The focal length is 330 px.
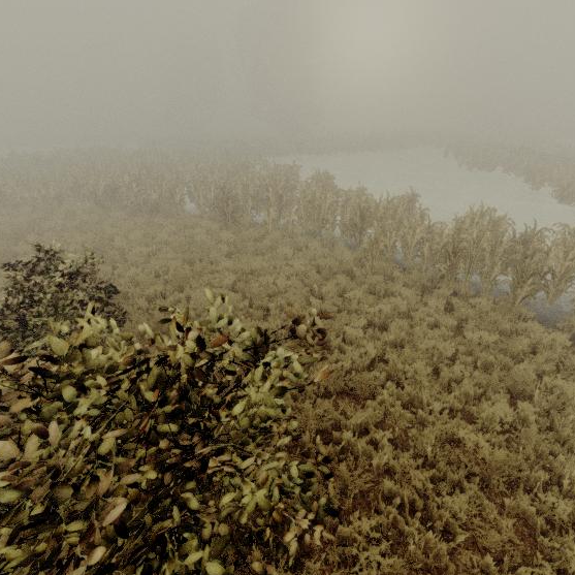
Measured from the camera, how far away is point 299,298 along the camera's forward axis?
938 cm

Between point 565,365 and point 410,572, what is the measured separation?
203 inches

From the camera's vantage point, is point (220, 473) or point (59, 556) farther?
point (220, 473)

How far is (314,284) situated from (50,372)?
26.4 ft

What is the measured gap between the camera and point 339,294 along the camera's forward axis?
31.8 ft

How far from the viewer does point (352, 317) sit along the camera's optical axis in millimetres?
7964

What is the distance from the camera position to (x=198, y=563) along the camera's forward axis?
7.34 ft

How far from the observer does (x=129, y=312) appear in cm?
878

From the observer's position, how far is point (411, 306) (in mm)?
8567

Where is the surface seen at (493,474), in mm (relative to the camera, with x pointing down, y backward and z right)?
(2667, -4523, 2947)

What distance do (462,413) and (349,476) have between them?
100 inches

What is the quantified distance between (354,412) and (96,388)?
4643mm

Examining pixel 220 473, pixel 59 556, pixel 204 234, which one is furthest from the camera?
pixel 204 234

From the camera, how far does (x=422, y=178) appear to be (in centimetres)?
2736

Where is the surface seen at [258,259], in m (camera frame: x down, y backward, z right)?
(-0.91, -11.01, -0.94)

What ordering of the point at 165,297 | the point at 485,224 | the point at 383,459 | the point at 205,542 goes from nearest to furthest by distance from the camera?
the point at 205,542
the point at 383,459
the point at 165,297
the point at 485,224

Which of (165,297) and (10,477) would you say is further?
(165,297)

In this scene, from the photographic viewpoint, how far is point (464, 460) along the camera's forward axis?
4550 millimetres

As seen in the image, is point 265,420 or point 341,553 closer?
point 265,420

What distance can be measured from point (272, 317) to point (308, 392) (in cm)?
271

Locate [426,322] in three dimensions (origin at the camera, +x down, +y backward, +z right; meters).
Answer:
(0.88, -8.06, 3.47)
